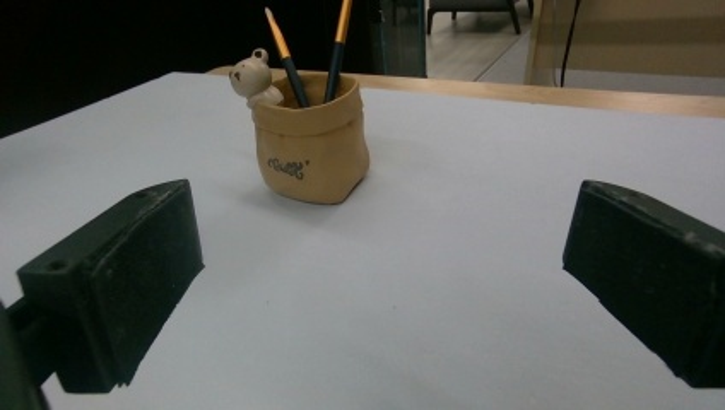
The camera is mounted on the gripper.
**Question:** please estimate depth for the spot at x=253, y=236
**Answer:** Depth: 0.258 metres.

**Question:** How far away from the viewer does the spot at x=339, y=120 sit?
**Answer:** I'd estimate 0.240 metres.

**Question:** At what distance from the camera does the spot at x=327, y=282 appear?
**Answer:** Somewhere near 0.214 metres.

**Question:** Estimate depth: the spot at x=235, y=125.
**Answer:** About 0.422 metres.

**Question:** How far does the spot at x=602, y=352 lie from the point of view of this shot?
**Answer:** Looks like 0.158 metres.

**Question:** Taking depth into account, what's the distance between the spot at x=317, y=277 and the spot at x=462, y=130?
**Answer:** That's roughly 0.204 metres.

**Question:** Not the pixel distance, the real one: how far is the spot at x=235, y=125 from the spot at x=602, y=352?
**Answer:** Best guess: 0.393 metres.

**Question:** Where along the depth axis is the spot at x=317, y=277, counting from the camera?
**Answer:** Estimated at 0.218 metres.

